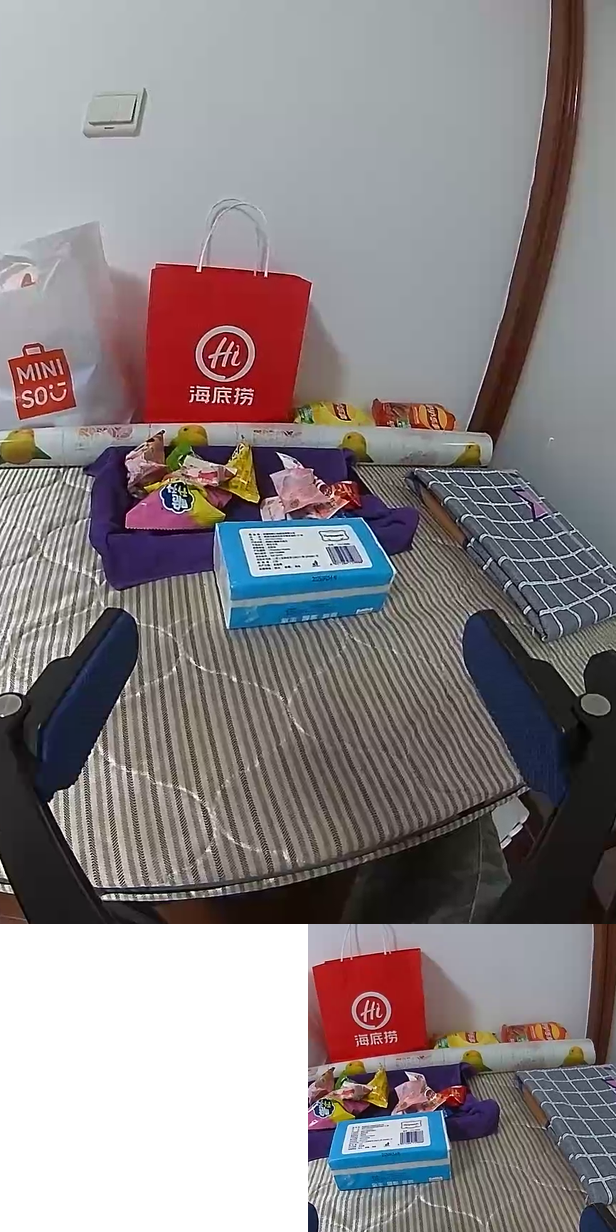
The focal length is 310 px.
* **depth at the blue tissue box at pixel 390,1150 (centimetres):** 36
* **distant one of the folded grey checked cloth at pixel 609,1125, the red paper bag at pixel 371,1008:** red paper bag
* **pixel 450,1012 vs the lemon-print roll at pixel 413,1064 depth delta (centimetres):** 14
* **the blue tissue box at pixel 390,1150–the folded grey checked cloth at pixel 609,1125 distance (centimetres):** 34
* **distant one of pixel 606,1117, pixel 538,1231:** pixel 606,1117
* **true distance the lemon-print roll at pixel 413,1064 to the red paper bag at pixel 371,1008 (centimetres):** 15
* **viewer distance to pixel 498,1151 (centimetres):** 45
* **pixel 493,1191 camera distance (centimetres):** 37
